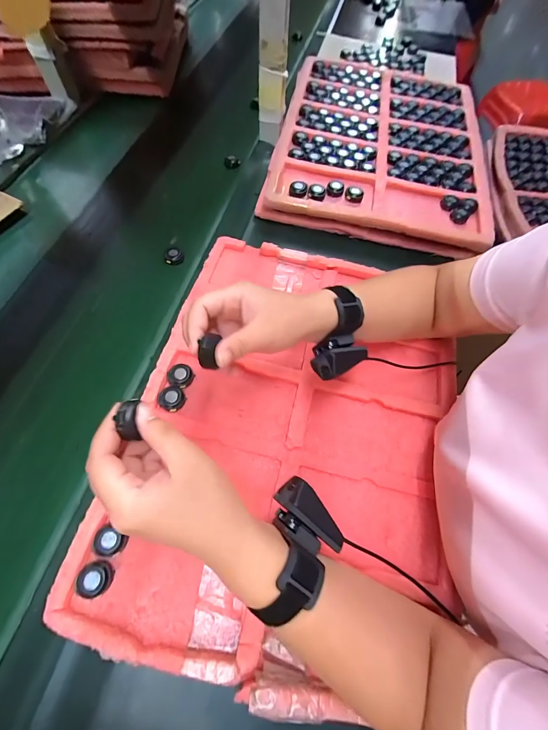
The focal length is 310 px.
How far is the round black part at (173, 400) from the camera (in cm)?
37.3
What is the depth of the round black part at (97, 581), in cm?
29.3
